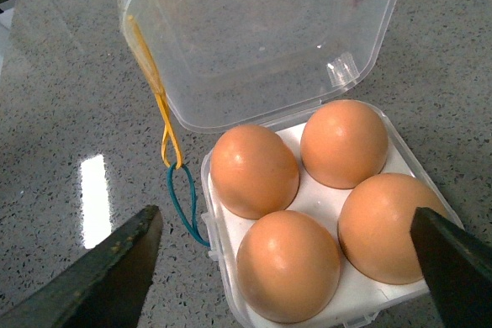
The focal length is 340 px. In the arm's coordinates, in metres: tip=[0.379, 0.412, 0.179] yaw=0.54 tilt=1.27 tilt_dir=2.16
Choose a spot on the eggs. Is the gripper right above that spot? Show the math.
Eggs: at (284, 217)
Going straight down, the gripper lands at: (285, 246)
Gap right in the picture: about 0.000 m
Gap up in the picture: about 0.012 m
Picture right, in the arm's axes = (cos(yaw), sin(yaw)) = (cos(0.54), sin(0.54)) = (0.858, 0.514)
Picture up, in the arm's axes = (-sin(yaw), cos(yaw)) = (-0.514, 0.858)
Move = gap right * picture right + gap up * picture up = 0.000 * (0.858, 0.514) + 0.012 * (-0.514, 0.858) = (-0.006, 0.010) m
New position = tip + move = (0.379, 0.412) + (-0.006, 0.010) = (0.373, 0.422) m
Distance to move = sqrt((-0.006)^2 + 0.010^2) = 0.012 m
Lined up (within 0.02 m)? 0.012 < 0.02, so yes
